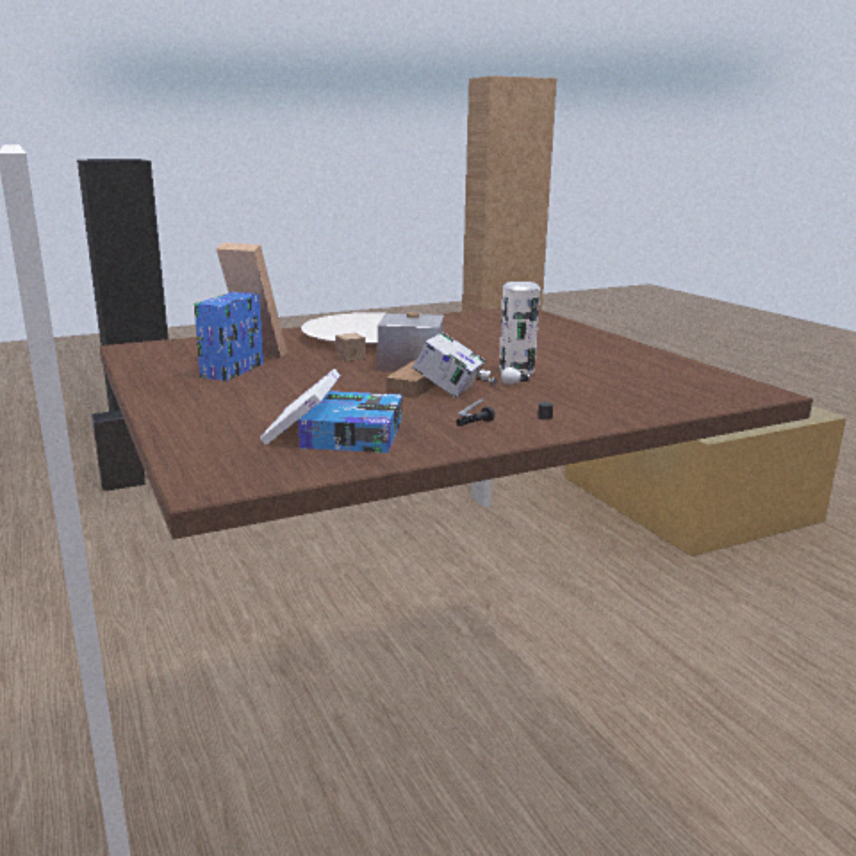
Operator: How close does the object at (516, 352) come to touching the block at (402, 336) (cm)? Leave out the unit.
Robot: 9
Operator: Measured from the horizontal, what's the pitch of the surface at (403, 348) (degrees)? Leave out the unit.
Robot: 90
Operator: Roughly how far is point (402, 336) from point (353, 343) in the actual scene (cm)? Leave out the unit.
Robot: 10
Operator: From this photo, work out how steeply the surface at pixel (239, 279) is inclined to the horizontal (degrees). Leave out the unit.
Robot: 71
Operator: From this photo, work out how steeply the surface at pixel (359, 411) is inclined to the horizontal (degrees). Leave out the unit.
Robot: 0
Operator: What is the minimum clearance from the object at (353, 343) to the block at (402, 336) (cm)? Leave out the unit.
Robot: 3
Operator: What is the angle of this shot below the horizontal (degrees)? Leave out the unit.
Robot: 20
